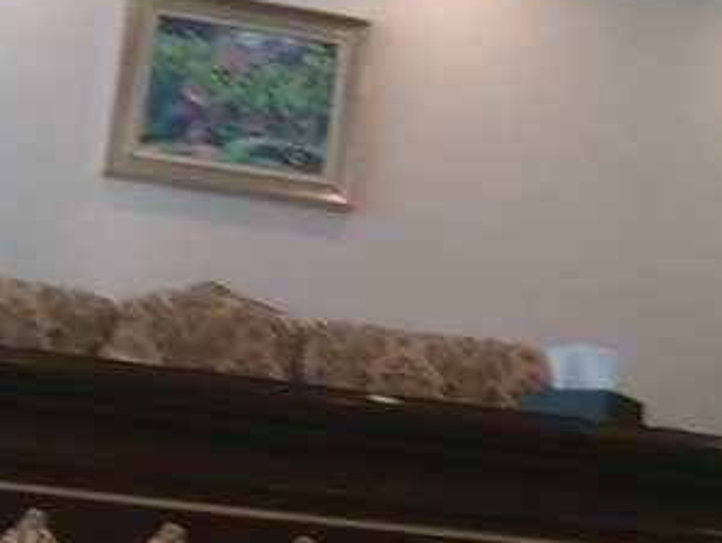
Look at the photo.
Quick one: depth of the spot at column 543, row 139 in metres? 3.34 m, roughly.
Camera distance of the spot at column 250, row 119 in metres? Estimated at 3.14 m.
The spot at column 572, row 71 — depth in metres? 3.43 m or so.
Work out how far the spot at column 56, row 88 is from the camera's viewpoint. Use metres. I'd say 3.04 m.
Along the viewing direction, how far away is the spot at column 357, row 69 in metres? The depth is 3.25 m.
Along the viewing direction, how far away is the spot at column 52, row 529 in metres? 0.73 m, roughly.
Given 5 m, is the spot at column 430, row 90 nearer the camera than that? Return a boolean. True
